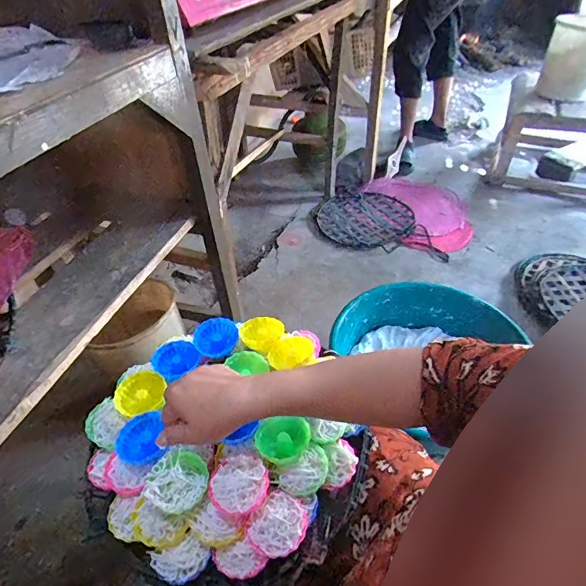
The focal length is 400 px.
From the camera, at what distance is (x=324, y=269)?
136.0 cm

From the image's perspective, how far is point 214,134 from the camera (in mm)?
783

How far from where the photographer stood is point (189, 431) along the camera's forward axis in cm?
38.6

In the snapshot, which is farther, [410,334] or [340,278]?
[340,278]

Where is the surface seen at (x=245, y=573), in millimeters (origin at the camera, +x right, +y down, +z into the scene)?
(-46, 274, 390)

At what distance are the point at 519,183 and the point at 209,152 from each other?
140.6 cm

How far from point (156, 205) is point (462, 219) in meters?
1.168

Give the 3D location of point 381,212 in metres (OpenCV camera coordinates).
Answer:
(0.346, -0.314, 1.561)

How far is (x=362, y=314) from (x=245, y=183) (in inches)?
39.62

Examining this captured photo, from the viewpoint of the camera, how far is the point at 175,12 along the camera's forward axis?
566mm

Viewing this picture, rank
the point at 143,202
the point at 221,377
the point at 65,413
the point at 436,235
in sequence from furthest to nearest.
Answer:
the point at 436,235 > the point at 65,413 > the point at 143,202 > the point at 221,377

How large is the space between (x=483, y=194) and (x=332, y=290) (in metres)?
0.841

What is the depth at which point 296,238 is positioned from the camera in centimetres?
149.4

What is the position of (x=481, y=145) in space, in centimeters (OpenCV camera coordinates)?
(89.0, -69.8, 188.7)

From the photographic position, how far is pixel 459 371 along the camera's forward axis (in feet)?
1.120

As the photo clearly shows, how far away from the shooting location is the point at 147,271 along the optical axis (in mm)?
671

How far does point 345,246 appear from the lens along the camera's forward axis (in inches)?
56.58

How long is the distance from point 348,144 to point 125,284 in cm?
136.8

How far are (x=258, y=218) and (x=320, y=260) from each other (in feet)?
1.077

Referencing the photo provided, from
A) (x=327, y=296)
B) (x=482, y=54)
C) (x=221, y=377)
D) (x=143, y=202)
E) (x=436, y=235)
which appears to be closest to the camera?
(x=221, y=377)

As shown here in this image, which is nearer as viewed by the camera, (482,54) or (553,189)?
(553,189)

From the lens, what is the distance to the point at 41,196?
0.730m

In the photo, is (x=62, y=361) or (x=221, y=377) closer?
(x=221, y=377)
